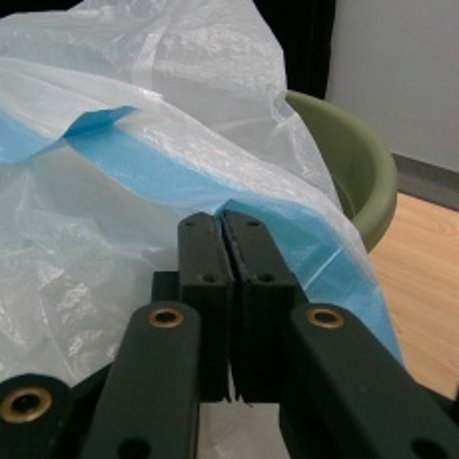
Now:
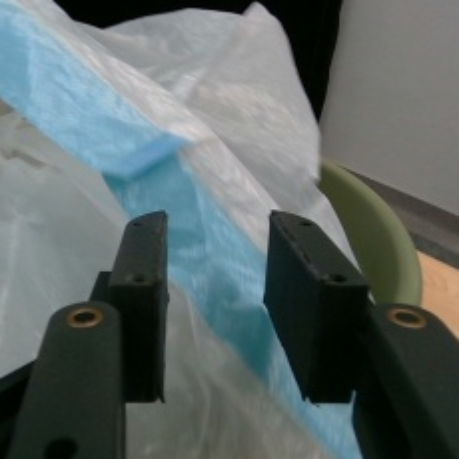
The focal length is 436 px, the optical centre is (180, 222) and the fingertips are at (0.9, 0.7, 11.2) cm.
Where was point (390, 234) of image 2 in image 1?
[368, 147]
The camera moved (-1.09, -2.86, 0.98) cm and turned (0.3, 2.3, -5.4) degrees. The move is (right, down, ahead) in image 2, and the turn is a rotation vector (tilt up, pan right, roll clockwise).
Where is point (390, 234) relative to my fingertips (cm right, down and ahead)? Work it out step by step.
Match in image 1: (368, 147)
Lens distortion: small
With the camera's turn undone = (368, 147) rotated by (-0.3, -2.3, 5.4) degrees = (353, 167)
Disparity in y = 167 - 234 = -67 px
Pixels from centre = 167 - 222 = -55 px
Depth = (focal length * move down - pixels from centre * move ahead) / disparity = (436 * (-2.86) - (-55) * 0.98) / (-67) = (-1246.96 - (-53.9)) / (-67) = -1193.06 / (-67) = 17.8 cm
Right of the camera = (x - centre x) * depth / focal length = (390 - 180) * 17.8 / 436 = 8.6 cm
Down from the camera = (y - centre y) * depth / focal length = (234 - 222) * 17.8 / 436 = 0.5 cm
Offset = (right, down, depth) - fingertips = (8.6, 0.5, 17.8) - (0.9, 0.7, 11.2) = (7.7, -0.2, 6.6) cm
If I closed now, would that point be between the fingertips? no
